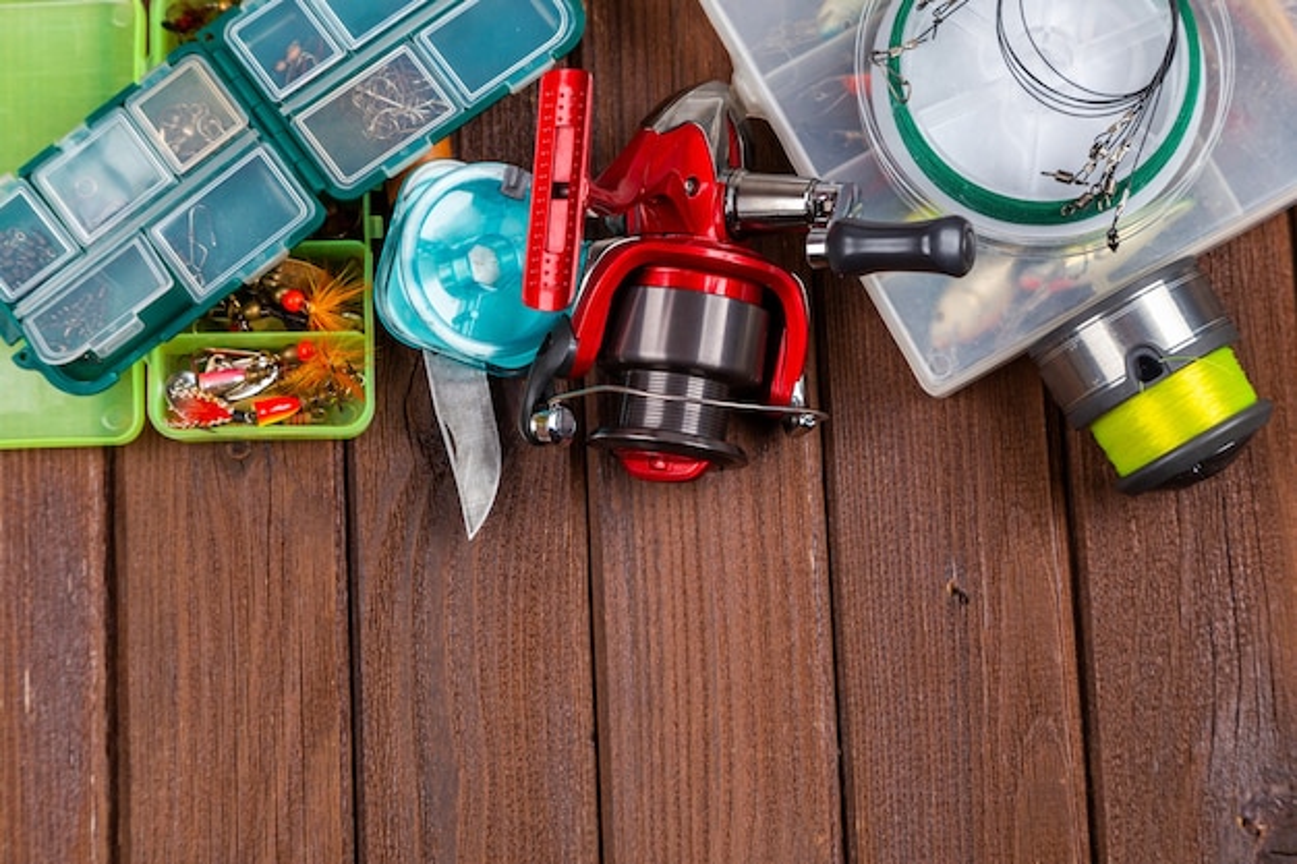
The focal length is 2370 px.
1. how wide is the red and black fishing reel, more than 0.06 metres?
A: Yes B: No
A
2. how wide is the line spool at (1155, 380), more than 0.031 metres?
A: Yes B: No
A
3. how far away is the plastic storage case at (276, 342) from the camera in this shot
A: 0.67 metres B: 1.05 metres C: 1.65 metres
A
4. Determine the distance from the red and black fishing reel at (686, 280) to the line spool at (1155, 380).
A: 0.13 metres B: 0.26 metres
A
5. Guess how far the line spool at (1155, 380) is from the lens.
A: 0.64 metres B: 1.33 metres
A
